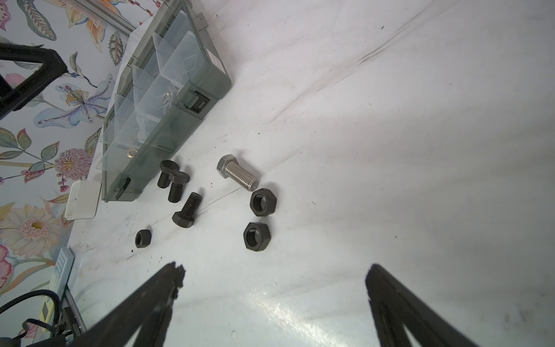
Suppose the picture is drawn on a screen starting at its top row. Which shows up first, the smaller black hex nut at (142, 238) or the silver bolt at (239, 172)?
The silver bolt.
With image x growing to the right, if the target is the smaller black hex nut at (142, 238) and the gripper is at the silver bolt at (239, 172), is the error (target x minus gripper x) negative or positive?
Negative.
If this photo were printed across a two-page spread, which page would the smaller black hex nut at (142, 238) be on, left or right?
Left.
